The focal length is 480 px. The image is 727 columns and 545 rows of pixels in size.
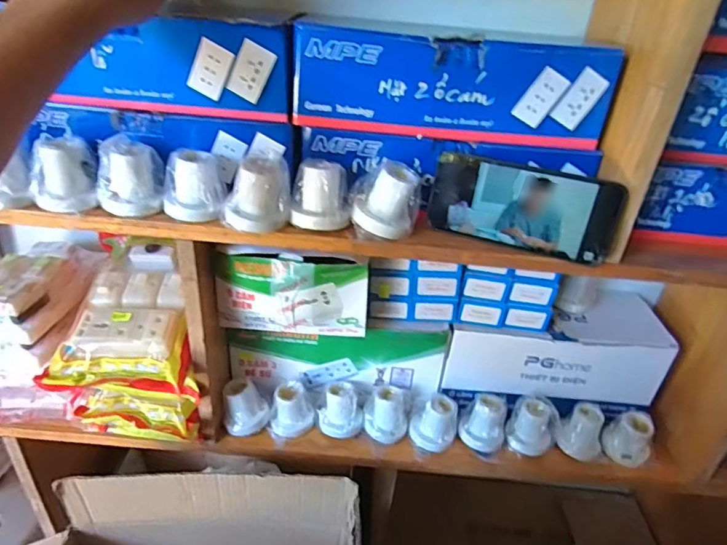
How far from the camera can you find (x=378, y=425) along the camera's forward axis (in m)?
0.614

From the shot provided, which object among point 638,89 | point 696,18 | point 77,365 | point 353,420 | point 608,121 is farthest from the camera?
point 353,420

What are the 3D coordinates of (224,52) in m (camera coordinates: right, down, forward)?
(-0.121, -0.192, 0.422)

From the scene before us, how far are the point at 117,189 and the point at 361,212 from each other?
228mm

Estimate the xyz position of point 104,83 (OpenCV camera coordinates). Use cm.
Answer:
(-23.5, -17.2, 43.9)

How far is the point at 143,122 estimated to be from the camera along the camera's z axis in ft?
1.514

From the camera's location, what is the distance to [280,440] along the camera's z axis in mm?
610

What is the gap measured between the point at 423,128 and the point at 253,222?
0.182 m

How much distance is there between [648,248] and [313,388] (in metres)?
0.424

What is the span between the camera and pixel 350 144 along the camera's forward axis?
0.464 m

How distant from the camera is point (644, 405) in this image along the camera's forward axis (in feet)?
2.112

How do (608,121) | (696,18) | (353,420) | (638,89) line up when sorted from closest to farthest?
(696,18)
(638,89)
(608,121)
(353,420)

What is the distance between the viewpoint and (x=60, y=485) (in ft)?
1.667

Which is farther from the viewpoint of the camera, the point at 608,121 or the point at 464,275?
the point at 464,275

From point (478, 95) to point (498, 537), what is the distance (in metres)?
0.791

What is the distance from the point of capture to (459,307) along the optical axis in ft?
1.930

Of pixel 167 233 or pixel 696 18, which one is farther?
pixel 167 233

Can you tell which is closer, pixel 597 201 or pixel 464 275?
pixel 597 201

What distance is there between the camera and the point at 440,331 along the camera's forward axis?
1.968 feet

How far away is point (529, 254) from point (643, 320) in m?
0.290

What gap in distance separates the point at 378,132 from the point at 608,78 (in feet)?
0.690

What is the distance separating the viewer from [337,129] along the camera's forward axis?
18.13 inches

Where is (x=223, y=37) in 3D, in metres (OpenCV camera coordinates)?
(-0.119, -0.201, 0.412)
